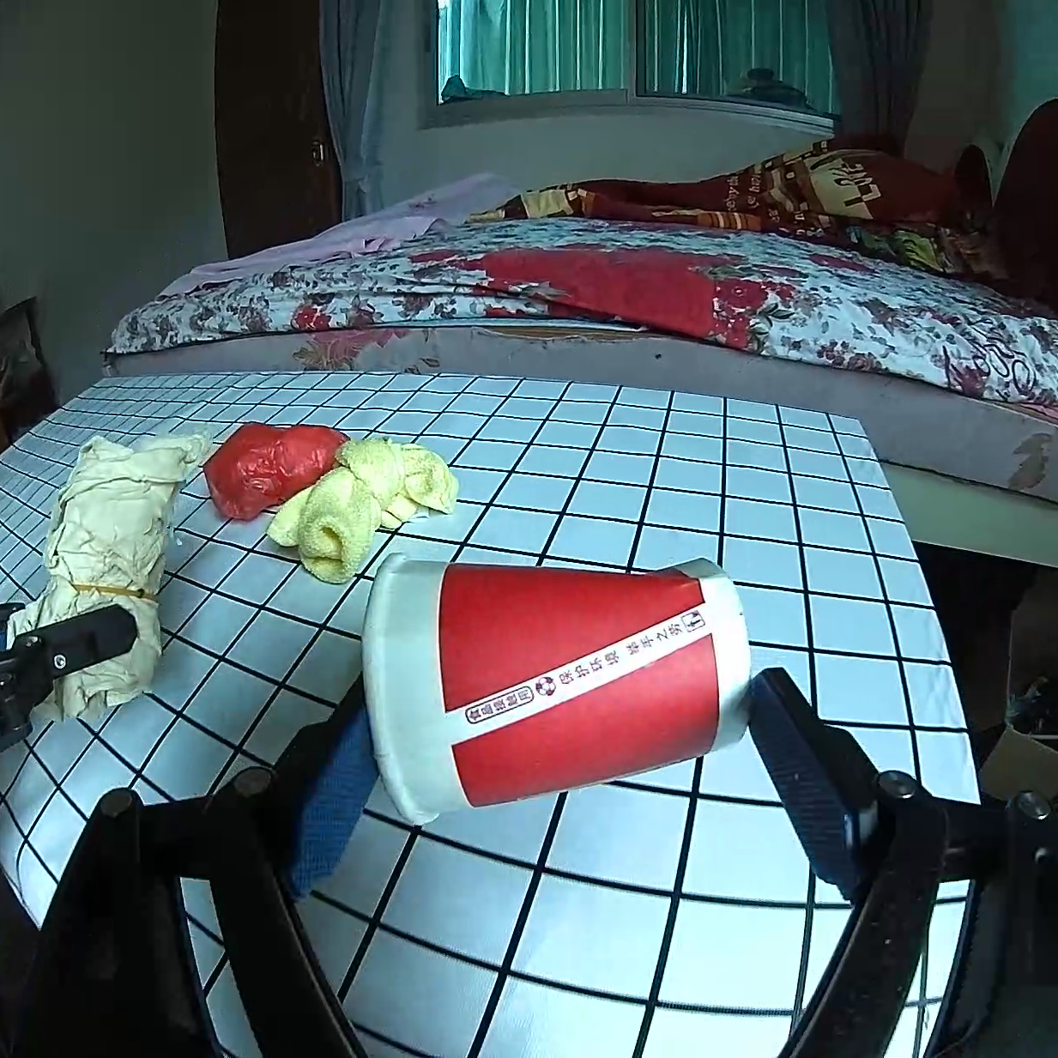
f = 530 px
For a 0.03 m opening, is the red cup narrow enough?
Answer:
No
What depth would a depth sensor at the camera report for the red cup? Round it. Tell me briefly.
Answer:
Somewhere near 0.10 m.
